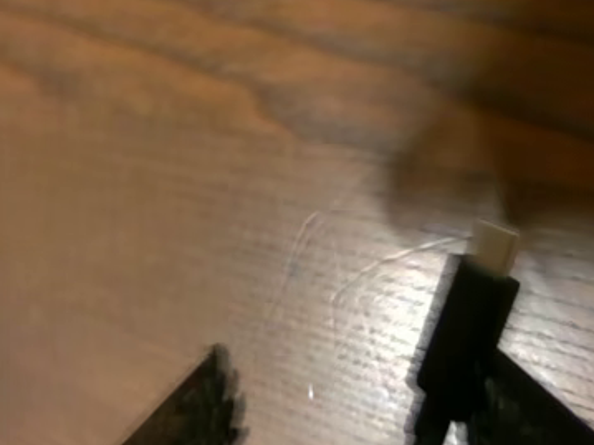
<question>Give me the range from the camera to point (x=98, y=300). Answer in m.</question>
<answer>~0.186 meters.</answer>
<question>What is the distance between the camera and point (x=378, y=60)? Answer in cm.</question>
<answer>~11.9 centimeters.</answer>
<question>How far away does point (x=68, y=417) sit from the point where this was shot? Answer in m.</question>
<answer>~0.213 meters.</answer>
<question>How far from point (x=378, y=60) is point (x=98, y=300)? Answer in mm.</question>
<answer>~125 millimeters.</answer>
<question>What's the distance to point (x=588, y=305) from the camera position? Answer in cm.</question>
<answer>~11.3 centimeters.</answer>
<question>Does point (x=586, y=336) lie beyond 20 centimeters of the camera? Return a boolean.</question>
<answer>False</answer>
